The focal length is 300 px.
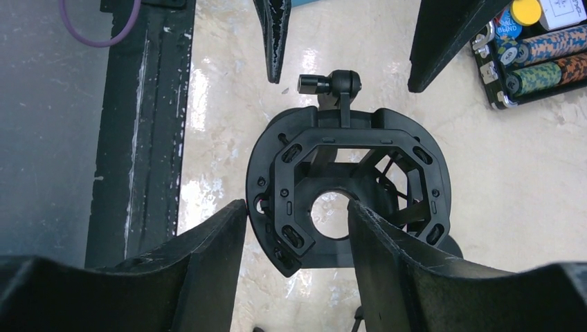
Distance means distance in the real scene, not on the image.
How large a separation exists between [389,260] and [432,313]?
0.078 feet

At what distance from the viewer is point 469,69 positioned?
48.1cm

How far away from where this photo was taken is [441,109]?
471 mm

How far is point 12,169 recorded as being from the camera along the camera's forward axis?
393 millimetres

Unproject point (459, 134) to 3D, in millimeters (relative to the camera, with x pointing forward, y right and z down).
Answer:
(471, 252, -56)

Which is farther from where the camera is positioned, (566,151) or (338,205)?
(566,151)

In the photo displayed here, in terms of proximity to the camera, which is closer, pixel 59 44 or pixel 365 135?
pixel 365 135

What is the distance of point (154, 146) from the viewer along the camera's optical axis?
0.418 metres

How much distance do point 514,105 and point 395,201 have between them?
38.7cm

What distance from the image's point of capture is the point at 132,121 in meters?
0.415

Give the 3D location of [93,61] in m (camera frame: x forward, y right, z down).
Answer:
(0.415, -0.287, -0.151)

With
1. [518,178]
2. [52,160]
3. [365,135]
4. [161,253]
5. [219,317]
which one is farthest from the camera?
[518,178]

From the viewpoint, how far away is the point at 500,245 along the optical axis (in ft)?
1.523

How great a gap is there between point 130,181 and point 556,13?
0.697 meters

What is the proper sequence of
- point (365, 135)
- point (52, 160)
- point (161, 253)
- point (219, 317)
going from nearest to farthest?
point (161, 253) → point (219, 317) → point (365, 135) → point (52, 160)

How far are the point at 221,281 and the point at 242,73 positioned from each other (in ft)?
1.275

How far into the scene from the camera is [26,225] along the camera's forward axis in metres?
0.390

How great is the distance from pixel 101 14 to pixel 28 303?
517 millimetres

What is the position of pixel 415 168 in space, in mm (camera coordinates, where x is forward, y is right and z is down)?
(148, 57, -1)

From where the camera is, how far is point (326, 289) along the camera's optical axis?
0.432 metres

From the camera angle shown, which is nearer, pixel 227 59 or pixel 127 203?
pixel 127 203

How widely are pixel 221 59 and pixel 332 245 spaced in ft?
1.185

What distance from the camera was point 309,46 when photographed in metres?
0.457
